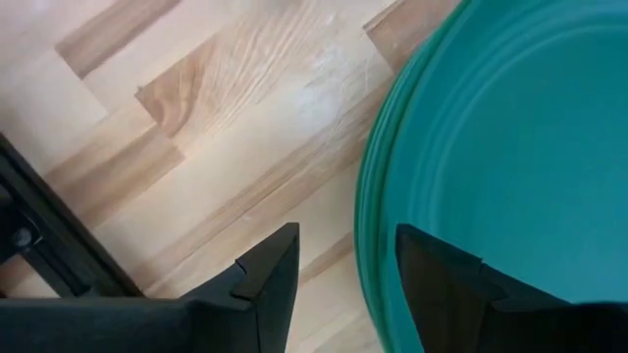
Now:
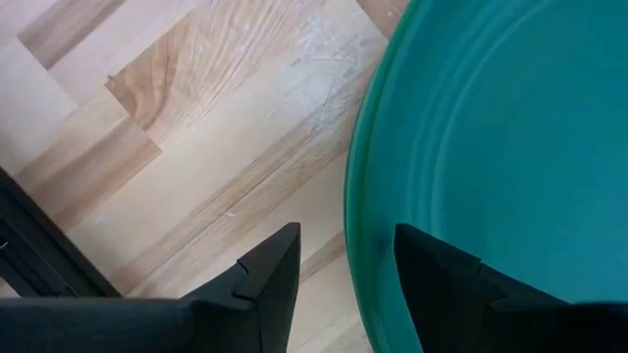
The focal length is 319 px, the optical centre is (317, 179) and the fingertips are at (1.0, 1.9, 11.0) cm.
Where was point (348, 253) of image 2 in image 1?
[358, 252]
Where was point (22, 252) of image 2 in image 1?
[54, 247]
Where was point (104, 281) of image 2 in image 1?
[125, 277]
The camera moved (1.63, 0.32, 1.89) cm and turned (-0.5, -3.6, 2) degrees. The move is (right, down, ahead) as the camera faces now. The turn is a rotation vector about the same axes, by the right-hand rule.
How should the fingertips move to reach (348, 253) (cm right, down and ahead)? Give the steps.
Match in image 1: (358, 252)
Lens distortion: small
Corrected for the turn = (358, 252) rotated by (0.5, 3.6, -2) degrees = (381, 248)
Parallax in x = 381 - 348 = 33 px
Pixels from centre = 381 - 317 = 64 px
Depth = (focal length * move right - pixels from centre * move ahead) / parallax = (319 * 1.63 - 64 * 1.89) / 33 = (519.97 - 120.96) / 33 = 399.01 / 33 = 12.1 cm
Right of the camera = (x - centre x) * depth / focal length = (348 - 317) * 12.1 / 319 = 1.2 cm
Down from the camera = (y - centre y) * depth / focal length = (253 - 179) * 12.1 / 319 = 2.8 cm
From the fingertips = (right, down, depth) - fingertips = (1.2, 2.8, 12.1) - (1.0, 1.9, 11.0) = (0.2, 0.9, 1.1) cm
Between the fingers? maybe
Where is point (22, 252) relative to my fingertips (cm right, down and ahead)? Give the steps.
Match in image 1: (54, 247)
Lens distortion: small
Corrected for the turn = (54, 247) rotated by (0.5, 3.6, -2) degrees = (89, 249)
Parallax in x = 89 - 22 = 67 px
Pixels from centre = 89 - 317 = -228 px
Depth = (focal length * move right - pixels from centre * move ahead) / parallax = (319 * 1.63 - (-228) * 1.89) / 67 = (519.97 - (-430.92)) / 67 = 950.89 / 67 = 14.2 cm
Right of the camera ~ -13.3 cm
Down from the camera ~ 3.3 cm
From the fingertips = (right, down, depth) - fingertips = (-13.3, 3.3, 14.2) - (1.0, 1.9, 11.0) = (-14.3, 1.4, 3.2) cm
Between the fingers? no
